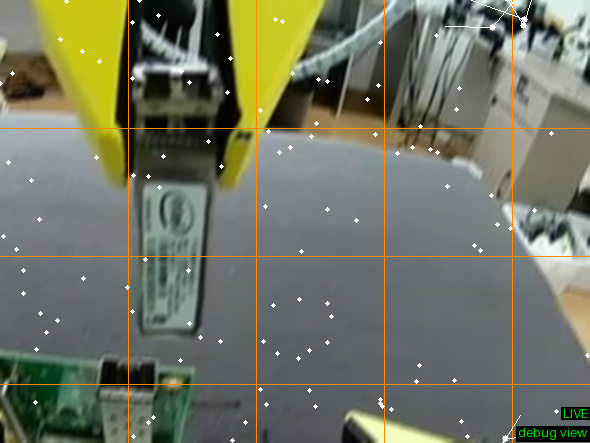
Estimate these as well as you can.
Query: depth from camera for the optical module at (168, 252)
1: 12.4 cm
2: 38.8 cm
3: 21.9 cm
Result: 1: 12.4 cm
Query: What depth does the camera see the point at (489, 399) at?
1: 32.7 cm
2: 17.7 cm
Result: 1: 32.7 cm
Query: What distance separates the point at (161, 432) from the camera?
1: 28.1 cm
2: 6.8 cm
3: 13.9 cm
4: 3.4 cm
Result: 3: 13.9 cm
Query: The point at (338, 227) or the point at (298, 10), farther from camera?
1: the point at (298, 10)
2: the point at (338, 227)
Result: 2: the point at (338, 227)
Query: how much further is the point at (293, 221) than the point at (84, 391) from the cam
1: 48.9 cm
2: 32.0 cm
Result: 2: 32.0 cm
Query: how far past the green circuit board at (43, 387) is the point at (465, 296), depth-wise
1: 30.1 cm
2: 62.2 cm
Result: 1: 30.1 cm
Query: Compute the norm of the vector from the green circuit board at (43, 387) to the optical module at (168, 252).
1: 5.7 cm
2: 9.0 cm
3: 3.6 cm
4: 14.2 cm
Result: 1: 5.7 cm
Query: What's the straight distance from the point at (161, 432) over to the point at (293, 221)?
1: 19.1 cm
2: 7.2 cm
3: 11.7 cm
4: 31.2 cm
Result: 4: 31.2 cm
